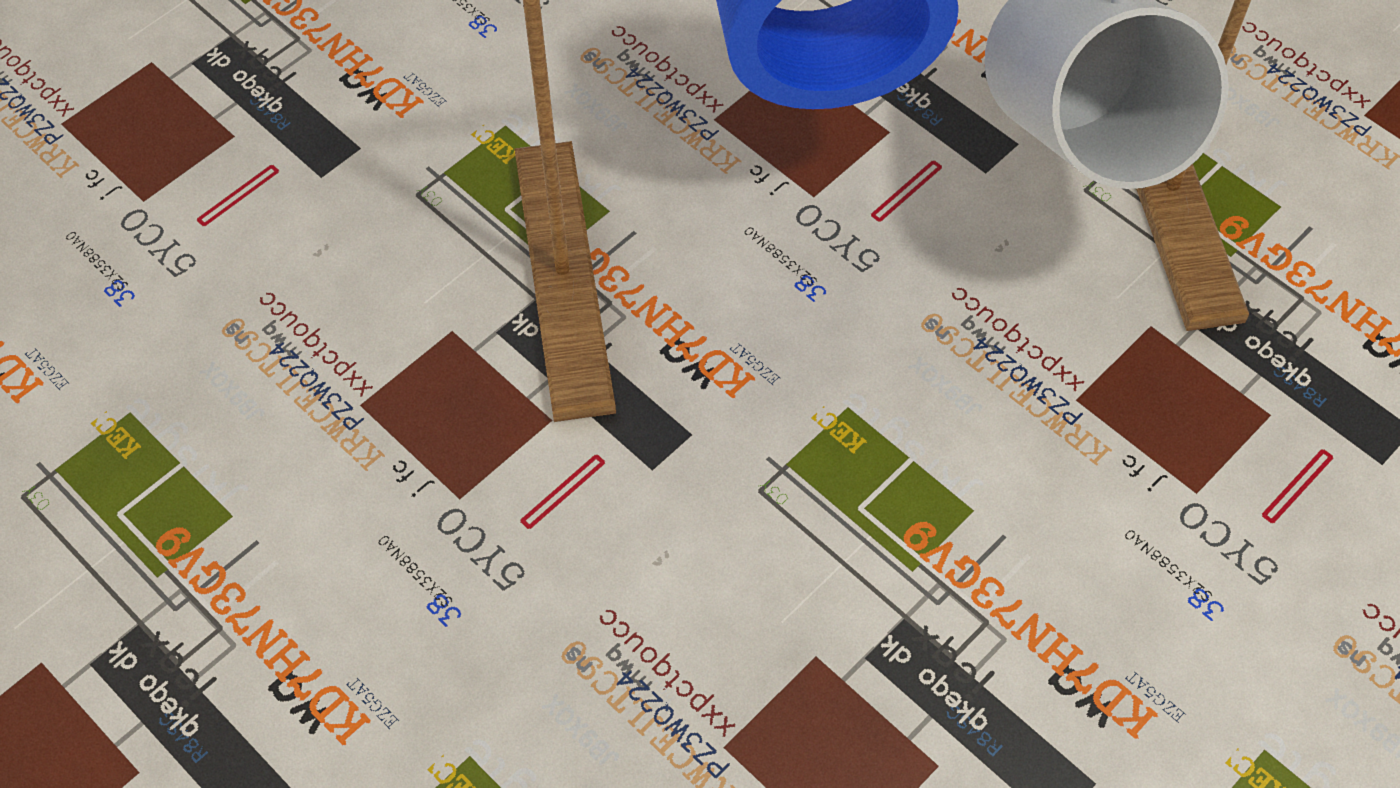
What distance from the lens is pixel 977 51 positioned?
98.7 cm

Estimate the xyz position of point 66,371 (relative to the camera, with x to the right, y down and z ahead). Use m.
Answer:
(-0.309, -0.011, 0.885)

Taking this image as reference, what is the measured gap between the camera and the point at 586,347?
2.881ft

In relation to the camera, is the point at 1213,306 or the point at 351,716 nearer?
the point at 351,716

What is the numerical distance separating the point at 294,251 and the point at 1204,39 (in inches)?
17.85

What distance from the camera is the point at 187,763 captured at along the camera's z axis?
787 mm

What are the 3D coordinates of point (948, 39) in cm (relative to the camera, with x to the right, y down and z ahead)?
(10.9, -15.6, 79.7)

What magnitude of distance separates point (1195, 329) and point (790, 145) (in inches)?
8.97

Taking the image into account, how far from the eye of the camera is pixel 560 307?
89.0 centimetres

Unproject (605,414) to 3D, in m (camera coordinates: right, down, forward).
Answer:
(-0.045, 0.010, 0.871)

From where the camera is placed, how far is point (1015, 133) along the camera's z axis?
95.9 centimetres

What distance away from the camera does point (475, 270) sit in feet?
3.002

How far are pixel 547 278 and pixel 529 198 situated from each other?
0.164ft

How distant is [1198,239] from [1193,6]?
0.546 ft

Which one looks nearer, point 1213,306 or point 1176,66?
point 1176,66

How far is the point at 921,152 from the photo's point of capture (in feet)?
3.124

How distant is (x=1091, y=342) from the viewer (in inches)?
35.20

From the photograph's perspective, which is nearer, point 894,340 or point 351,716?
point 351,716

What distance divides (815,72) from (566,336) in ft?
0.580

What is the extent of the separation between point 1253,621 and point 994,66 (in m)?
0.277

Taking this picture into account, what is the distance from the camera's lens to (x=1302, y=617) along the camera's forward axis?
821mm
